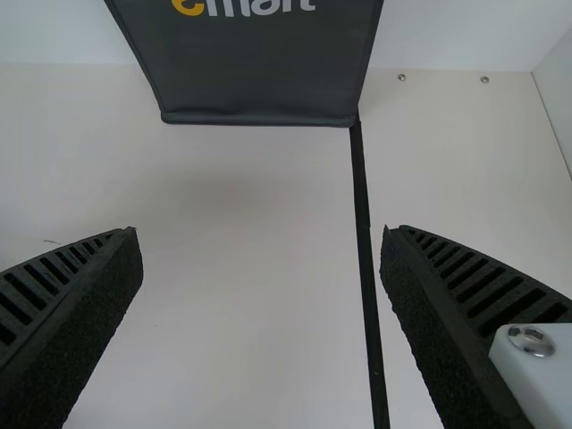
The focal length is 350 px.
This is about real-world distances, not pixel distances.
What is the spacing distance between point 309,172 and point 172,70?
22.7 centimetres

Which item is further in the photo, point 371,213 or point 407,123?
point 407,123

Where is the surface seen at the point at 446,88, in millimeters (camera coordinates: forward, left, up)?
(577, -264, 209)

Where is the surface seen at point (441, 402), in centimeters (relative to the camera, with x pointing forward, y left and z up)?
(7.5, -3.3, -4.1)

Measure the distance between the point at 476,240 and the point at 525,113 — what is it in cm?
25.2

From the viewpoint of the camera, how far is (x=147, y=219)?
473 mm

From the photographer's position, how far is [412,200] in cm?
48.9

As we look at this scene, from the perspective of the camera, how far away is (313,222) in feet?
1.555

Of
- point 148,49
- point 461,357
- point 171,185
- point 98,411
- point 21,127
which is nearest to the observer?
point 461,357

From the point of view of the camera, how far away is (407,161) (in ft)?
1.693

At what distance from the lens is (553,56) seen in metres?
0.545

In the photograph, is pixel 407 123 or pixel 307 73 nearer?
pixel 307 73

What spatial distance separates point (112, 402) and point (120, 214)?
9.08 inches

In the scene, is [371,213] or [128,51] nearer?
[371,213]

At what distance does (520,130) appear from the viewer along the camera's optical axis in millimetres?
542

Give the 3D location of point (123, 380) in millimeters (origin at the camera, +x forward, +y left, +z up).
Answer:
(390, 183, -187)

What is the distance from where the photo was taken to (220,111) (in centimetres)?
52.6

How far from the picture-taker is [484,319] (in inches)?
2.90

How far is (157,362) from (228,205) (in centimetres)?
21.1

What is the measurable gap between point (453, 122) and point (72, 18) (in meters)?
0.599

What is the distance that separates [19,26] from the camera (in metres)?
0.529

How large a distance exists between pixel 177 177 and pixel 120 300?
423 mm

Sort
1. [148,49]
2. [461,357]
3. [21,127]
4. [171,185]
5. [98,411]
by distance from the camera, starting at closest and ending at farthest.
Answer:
[461,357] < [98,411] < [148,49] < [171,185] < [21,127]
